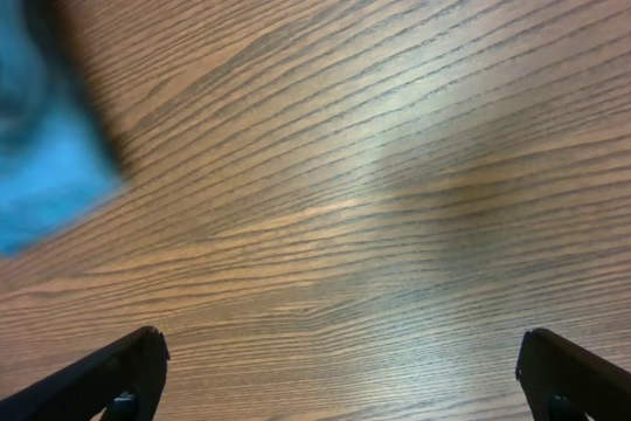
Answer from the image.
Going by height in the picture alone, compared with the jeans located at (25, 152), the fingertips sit lower.
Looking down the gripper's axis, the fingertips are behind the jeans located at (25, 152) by 20 cm.
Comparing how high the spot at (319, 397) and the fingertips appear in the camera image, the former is lower.
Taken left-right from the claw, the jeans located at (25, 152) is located 24 cm to the left.
